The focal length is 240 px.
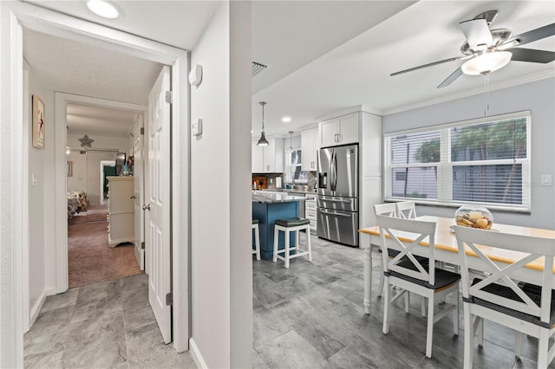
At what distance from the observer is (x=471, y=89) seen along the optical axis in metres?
3.27

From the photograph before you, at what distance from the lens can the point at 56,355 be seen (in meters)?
1.68

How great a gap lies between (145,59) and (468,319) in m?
2.80

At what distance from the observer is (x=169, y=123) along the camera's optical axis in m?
1.78

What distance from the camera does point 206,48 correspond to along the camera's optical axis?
1.41m

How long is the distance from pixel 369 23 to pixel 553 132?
277 cm

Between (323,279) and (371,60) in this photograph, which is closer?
(371,60)

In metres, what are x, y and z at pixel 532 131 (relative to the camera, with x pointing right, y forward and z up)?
(3.00, 2.85, 0.63)

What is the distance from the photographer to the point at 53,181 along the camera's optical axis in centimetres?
252

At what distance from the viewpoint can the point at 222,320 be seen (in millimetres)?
1231

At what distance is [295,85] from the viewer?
326 cm

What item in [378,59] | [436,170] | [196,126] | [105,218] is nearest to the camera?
[196,126]

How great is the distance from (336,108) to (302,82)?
1393 mm

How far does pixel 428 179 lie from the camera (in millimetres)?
3875

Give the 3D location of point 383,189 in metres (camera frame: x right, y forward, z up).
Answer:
(1.96, 4.46, -0.09)

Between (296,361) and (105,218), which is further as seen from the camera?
(105,218)

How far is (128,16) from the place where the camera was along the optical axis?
1374 mm

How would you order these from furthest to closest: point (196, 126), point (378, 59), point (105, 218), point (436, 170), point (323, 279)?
point (105, 218) → point (436, 170) → point (323, 279) → point (378, 59) → point (196, 126)

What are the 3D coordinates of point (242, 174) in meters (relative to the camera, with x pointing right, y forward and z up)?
(-0.17, 1.17, 0.05)

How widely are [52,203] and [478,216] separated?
156 inches

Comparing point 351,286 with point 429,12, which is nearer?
point 429,12

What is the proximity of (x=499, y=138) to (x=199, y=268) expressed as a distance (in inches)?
154

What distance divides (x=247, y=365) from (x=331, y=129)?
4.19 m
